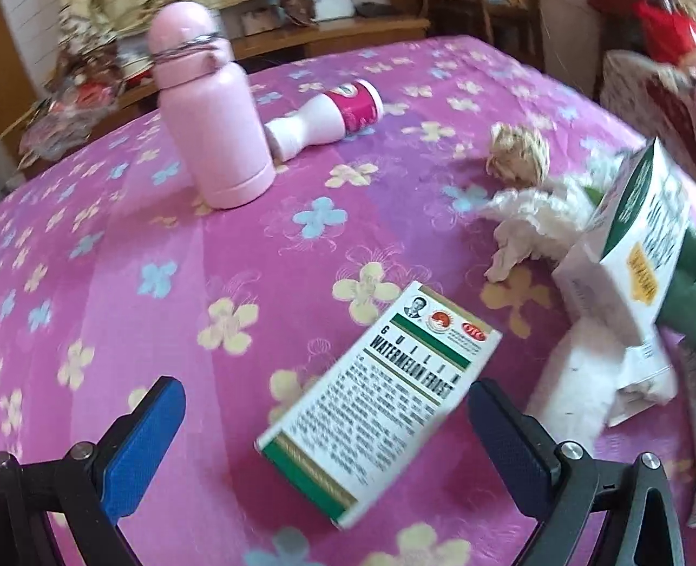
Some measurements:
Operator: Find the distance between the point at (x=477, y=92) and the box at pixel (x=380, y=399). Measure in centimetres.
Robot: about 41.3 cm
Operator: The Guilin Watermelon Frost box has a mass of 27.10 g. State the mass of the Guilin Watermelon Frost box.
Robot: 27.10 g
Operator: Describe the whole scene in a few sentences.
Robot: A table is covered with a purple and pink cloth printed with yellow and blue flowers, and a white and green medicine box lies between the gripper's two jaws. Behind it are an upright pink bottle and a white bottle with a dark pink label lying on its side. On the right are crumpled white tissue, another white and green box and a small tan crumpled ball, with wooden furniture in the background.
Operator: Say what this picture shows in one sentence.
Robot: A gripper with two dark jaws is poised around a white and green Guilin Watermelon Frost box on a table with a flowered purple-pink cloth.
